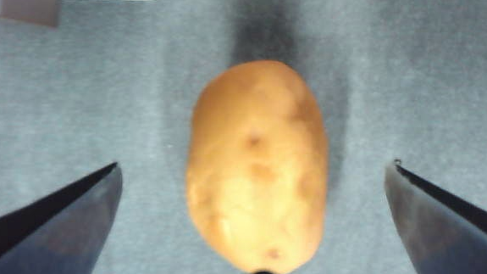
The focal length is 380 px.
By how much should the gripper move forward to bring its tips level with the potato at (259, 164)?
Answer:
Roughly 1.4 cm
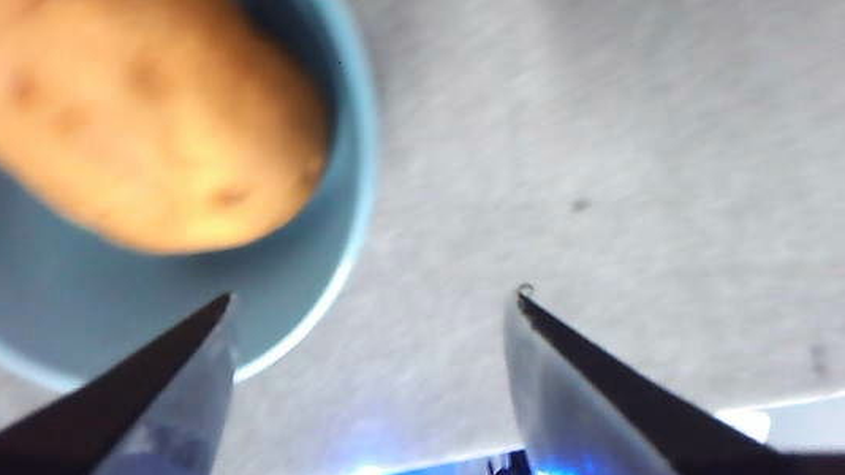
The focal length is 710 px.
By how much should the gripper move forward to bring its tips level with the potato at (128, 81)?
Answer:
Roughly 2.8 cm
